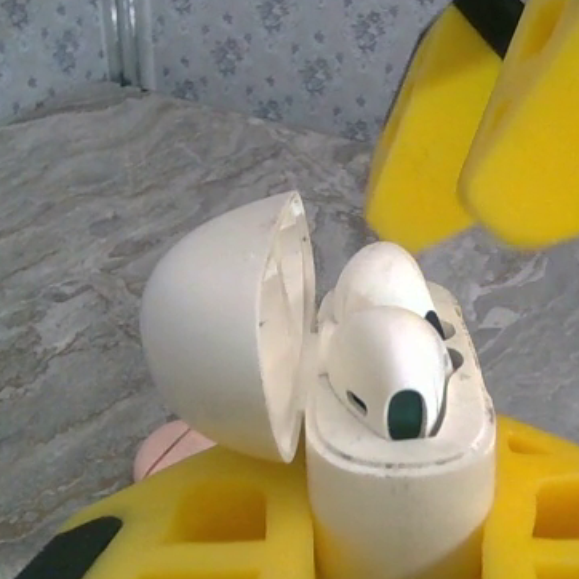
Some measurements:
[request] What's the z-distance of the lid from the camera?
[reply] 0.060m
[request] How far should the jaws open to grab the lid?
[reply] 0.018m
